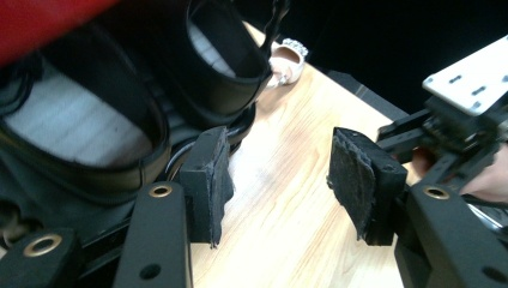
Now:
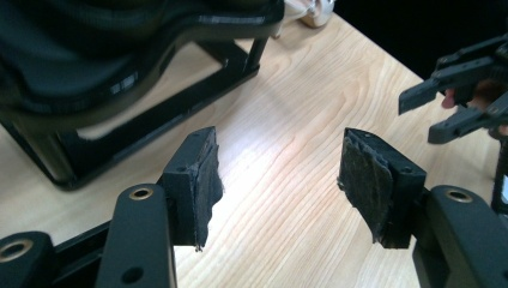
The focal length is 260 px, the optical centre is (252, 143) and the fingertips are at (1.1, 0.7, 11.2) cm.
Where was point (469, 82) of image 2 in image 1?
[407, 149]
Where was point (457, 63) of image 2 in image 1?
[394, 133]
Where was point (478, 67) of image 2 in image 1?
[411, 139]
